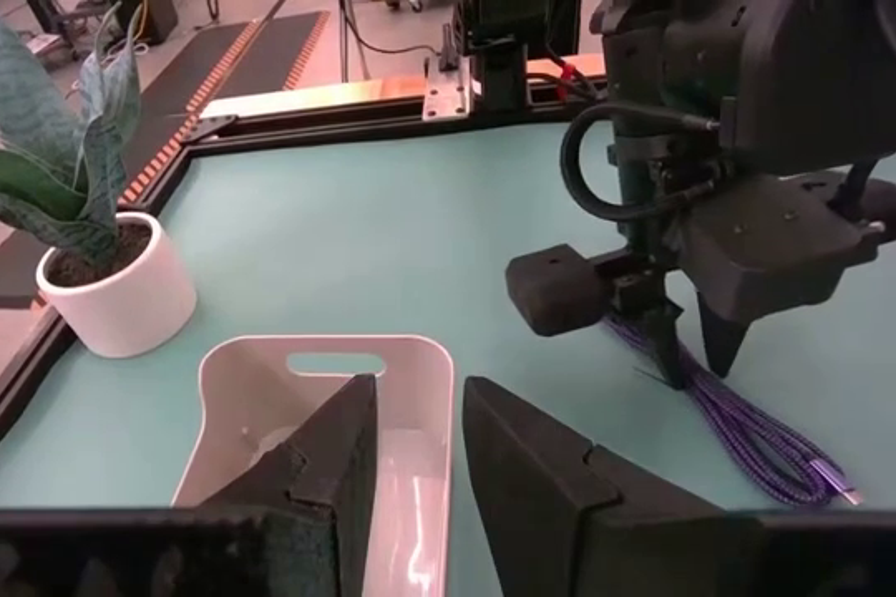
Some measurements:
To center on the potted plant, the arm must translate left.
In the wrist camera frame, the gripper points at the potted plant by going up.
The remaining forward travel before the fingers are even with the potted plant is twenty-six centimetres.
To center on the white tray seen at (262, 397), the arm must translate left.
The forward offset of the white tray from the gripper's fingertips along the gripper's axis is twenty-one centimetres.
